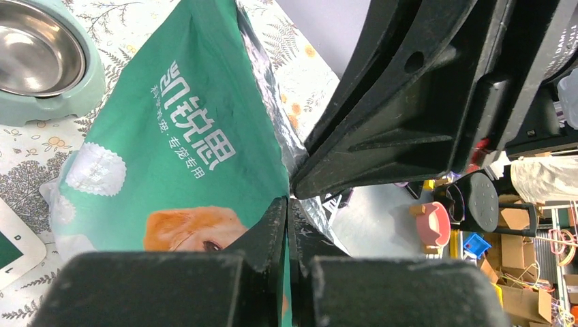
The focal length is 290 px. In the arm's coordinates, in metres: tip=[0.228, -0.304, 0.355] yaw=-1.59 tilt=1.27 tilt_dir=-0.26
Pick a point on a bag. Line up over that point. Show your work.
Bag: pixel (173, 178)
Where the gripper would land: (245, 213)
Error right in the picture ~ -0.036 m
Error up in the picture ~ 0.023 m
Picture right, in the arm's axes = (cos(yaw), sin(yaw)) = (cos(-1.59), sin(-1.59)) = (-0.019, -1.000)
Picture up, in the arm's axes = (-sin(yaw), cos(yaw)) = (1.000, -0.019)
Move = error right * picture right + error up * picture up = -0.036 * (-0.019, -1.000) + 0.023 * (1.000, -0.019) = (0.024, 0.036) m
Target = tip + move = (0.228, -0.304) + (0.024, 0.036) = (0.252, -0.268) m
Distance to move = sqrt(0.024**2 + 0.036**2) = 0.043 m
Lined up to begin with (within 0.02 m)? 0.043 >= 0.02, so no
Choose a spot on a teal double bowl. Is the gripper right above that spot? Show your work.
Teal double bowl: pixel (51, 65)
Where the gripper would land: (245, 213)
Error right in the picture ~ -0.139 m
Error up in the picture ~ 0.211 m
Picture right, in the arm's axes = (cos(yaw), sin(yaw)) = (cos(-1.59), sin(-1.59)) = (-0.019, -1.000)
Picture up, in the arm's axes = (-sin(yaw), cos(yaw)) = (1.000, -0.019)
Move = error right * picture right + error up * picture up = -0.139 * (-0.019, -1.000) + 0.211 * (1.000, -0.019) = (0.214, 0.135) m
Target = tip + move = (0.228, -0.304) + (0.214, 0.135) = (0.442, -0.169) m
Distance to move = sqrt(0.214**2 + 0.135**2) = 0.253 m
Lined up (within 0.02 m)? 0.253 >= 0.02, so no
